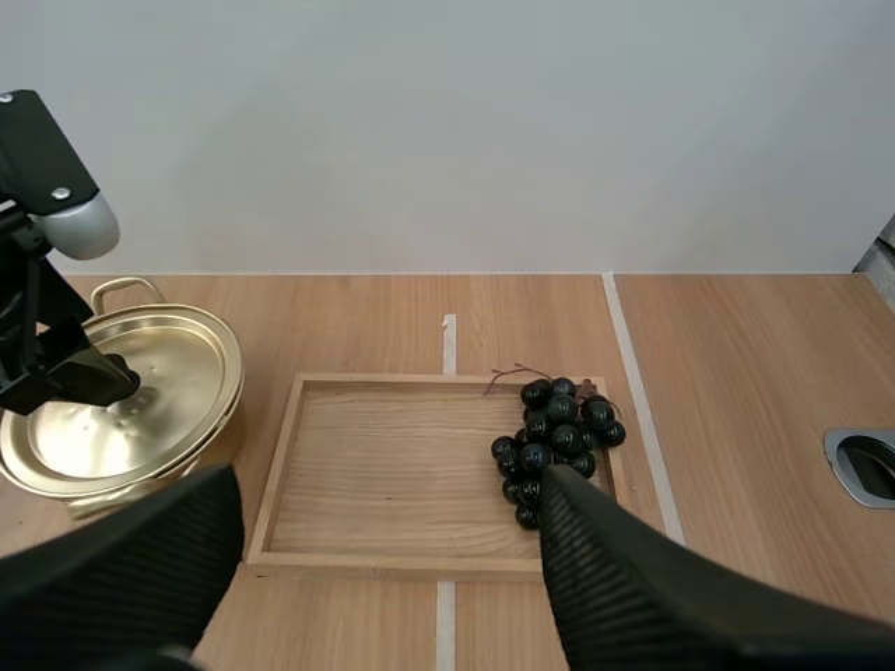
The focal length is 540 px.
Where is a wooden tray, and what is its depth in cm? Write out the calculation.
Location: (383, 488)
Edges: (393, 577), (397, 375)
Apparent size = √((397 − 393)² + (577 − 375)²) = 202 px
Real size ≈ 16.1 cm
Distance = focal length × real size ÷ apparent size = 540 × 16.1 ÷ 202 = 43.0 cm
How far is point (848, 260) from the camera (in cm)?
55.4
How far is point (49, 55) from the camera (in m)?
0.409
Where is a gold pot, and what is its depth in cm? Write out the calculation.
Location: (94, 457)
Edges: (56, 497), (197, 307)
Apparent size = √((197 − 56)² + (497 − 307)²) = 237 px
Real size ≈ 16.8 cm
Distance = focal length × real size ÷ apparent size = 540 × 16.8 ÷ 237 = 38.3 cm
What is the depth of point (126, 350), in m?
0.422
